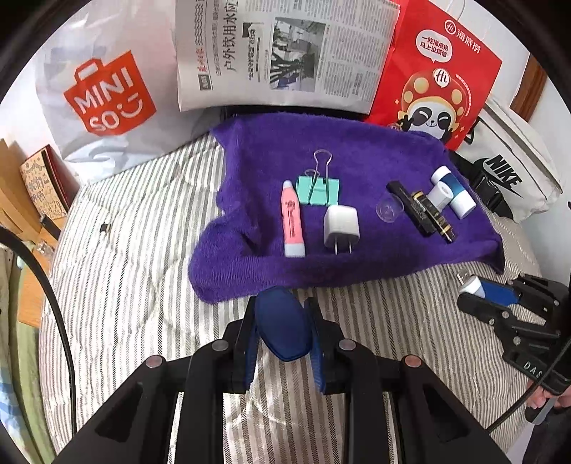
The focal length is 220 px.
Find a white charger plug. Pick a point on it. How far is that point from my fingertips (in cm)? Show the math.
Where the fingertips would meet: at (281, 304), depth ≈ 13.1 cm
White charger plug: at (340, 224), depth ≈ 17.4 cm
Ahead = object depth - fingertip depth = 17.4 - 13.1 = 4.3 cm
Right of the fingertips ≈ 4.8 cm
Down from the fingertips ≈ -5.3 cm
Straight-line distance = sqrt(ahead^2 + right^2 + down^2) = sqrt(4.3^2 + 4.8^2 + (-5.3)^2) = 8.3 cm
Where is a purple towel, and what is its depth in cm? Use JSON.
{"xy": [357, 257], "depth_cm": 15.2}
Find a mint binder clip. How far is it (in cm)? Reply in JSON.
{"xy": [319, 188], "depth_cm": 20.6}
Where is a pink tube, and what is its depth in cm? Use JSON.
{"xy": [293, 220], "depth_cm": 18.7}
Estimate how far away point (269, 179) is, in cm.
22.3
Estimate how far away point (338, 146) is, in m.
0.269
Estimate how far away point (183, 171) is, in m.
0.232
